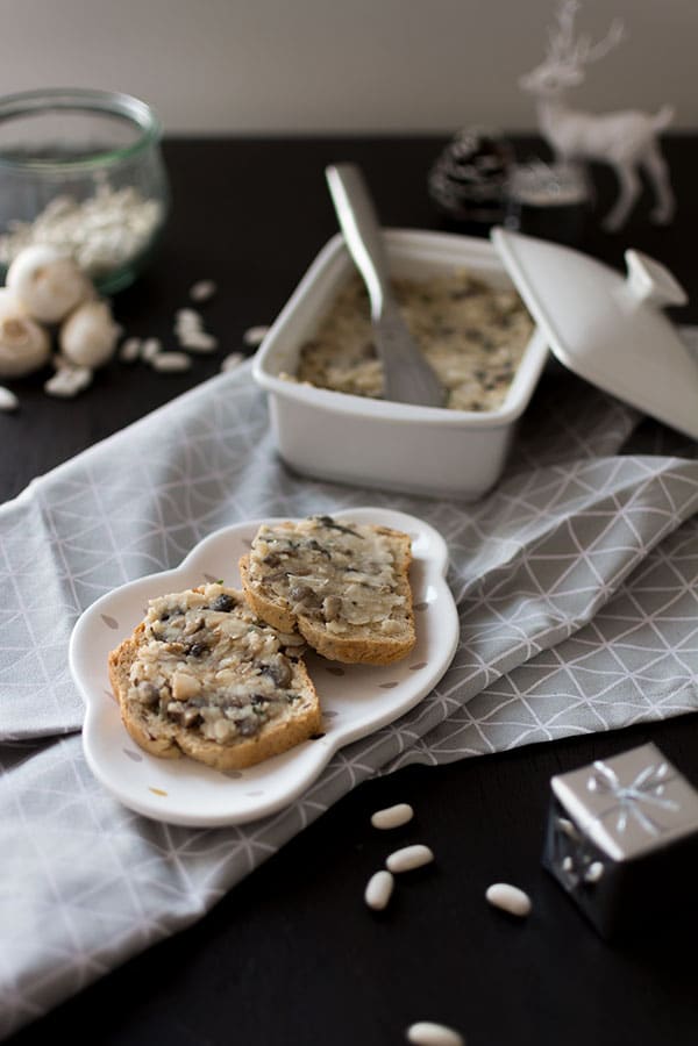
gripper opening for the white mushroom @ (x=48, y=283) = 4.6 cm.
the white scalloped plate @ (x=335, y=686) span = 18.4 cm.
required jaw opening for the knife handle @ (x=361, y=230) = 2.2 cm.
